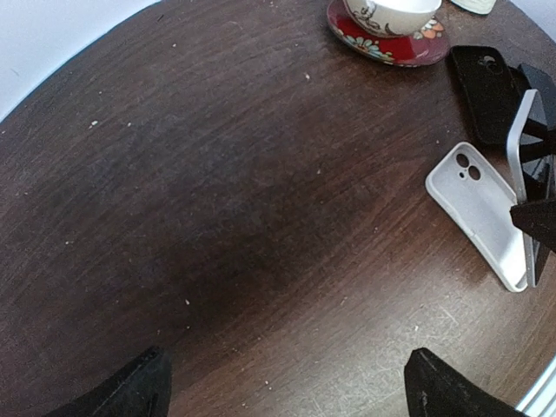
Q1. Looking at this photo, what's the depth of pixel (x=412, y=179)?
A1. About 25.4 cm.

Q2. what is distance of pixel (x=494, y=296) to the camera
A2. About 22.2 cm.

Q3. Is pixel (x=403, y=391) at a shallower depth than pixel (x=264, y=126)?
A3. Yes.

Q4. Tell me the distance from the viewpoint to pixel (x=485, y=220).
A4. About 24.0 cm.

